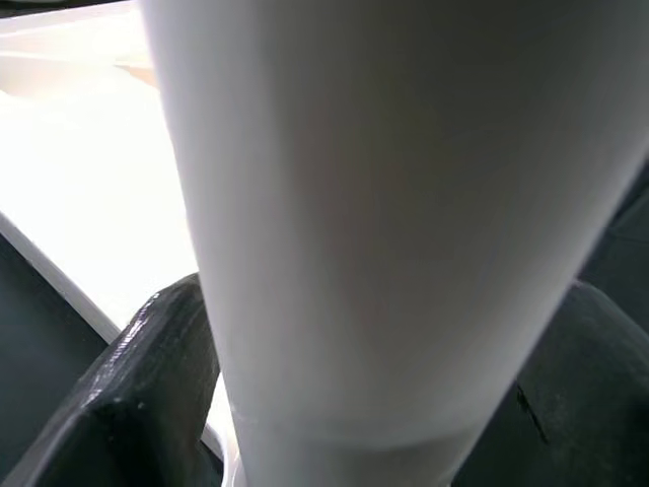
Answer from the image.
Comparing the surface at (454,421) and the surface at (388,67), the more distant object is the surface at (454,421).
The surface at (567,368) appears at a camera distance of 68 mm.
The image puts the surface at (575,337) at a depth of 68 mm.
Straight-line distance, the surface at (388,67) to the surface at (567,368): 58 mm.
Going straight from the surface at (575,337) to the surface at (454,421) covers 24 mm.
From the viewpoint of this photo, the surface at (445,461) is 70 mm away.
